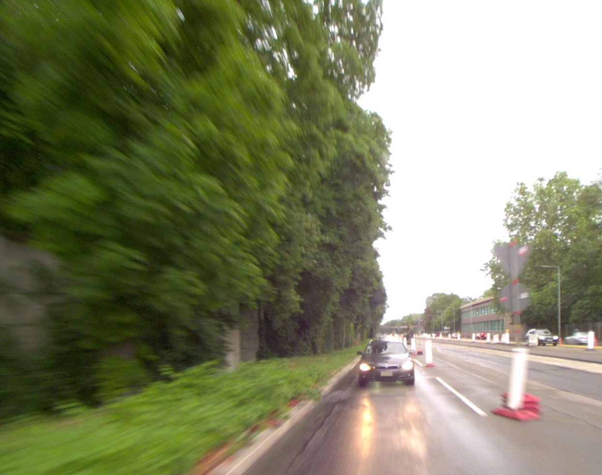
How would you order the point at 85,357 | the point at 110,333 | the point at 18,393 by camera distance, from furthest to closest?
the point at 85,357, the point at 18,393, the point at 110,333

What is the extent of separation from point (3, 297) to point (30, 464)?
790 centimetres

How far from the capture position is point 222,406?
7.55 m

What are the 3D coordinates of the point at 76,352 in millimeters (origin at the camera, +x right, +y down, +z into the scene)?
(-5519, 2996, 11977)

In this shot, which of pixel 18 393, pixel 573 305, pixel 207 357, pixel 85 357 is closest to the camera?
pixel 18 393

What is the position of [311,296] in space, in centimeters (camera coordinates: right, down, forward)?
(81, 371, 2796)

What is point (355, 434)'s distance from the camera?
7.05m

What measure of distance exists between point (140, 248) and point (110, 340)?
2.10 meters

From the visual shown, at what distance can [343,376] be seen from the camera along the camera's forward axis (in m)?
16.7

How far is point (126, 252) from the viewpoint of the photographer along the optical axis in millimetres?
9254

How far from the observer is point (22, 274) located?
39.8 feet

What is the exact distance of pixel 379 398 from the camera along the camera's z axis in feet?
35.3

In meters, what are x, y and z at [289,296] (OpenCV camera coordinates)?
(-0.37, 2.38, 18.09)

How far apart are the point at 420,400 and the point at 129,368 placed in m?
7.01

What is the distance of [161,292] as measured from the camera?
8648 mm

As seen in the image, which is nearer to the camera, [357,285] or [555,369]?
[555,369]

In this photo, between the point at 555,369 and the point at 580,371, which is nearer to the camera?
the point at 580,371

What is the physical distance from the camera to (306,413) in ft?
29.0

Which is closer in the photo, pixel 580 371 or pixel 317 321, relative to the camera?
pixel 580 371

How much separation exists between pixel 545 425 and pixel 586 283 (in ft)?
211

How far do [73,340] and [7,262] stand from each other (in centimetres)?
240

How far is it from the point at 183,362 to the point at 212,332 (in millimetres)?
1401

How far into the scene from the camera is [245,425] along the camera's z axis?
6.37 m
